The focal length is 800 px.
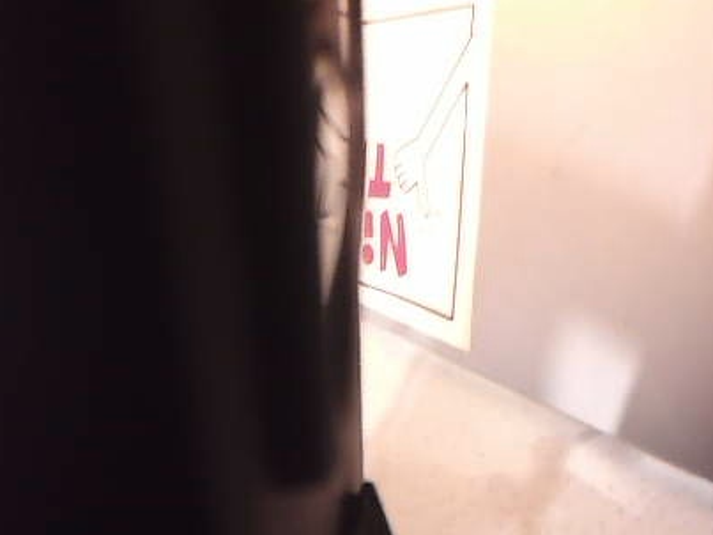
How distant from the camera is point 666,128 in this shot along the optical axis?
0.142m

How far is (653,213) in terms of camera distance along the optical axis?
0.146m

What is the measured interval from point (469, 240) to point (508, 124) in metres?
0.031

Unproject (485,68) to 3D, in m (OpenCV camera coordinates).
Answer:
(0.030, -0.047, 0.186)

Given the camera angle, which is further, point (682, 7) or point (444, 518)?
point (444, 518)

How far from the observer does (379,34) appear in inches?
8.95

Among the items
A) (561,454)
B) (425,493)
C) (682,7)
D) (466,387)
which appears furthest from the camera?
(425,493)

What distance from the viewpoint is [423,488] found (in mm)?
257

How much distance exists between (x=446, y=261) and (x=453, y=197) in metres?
0.017

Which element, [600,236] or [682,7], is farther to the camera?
[600,236]

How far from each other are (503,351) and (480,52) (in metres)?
0.071

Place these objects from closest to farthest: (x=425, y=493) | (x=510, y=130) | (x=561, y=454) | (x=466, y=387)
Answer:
(x=510, y=130) → (x=561, y=454) → (x=466, y=387) → (x=425, y=493)

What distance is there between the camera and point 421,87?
0.210 meters

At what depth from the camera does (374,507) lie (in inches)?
3.68

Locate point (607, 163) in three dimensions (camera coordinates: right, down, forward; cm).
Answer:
(4.9, -2.0, 15.5)

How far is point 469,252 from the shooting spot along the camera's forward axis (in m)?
0.195

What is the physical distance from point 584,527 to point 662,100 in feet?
0.352

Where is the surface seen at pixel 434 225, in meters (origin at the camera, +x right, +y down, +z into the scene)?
(0.020, -0.011, 0.208)

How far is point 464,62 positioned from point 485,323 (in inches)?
2.50

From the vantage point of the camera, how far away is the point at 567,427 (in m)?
0.200

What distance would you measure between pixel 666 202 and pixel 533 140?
0.124 ft

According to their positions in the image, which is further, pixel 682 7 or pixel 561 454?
pixel 561 454

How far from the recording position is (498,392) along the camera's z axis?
221 millimetres
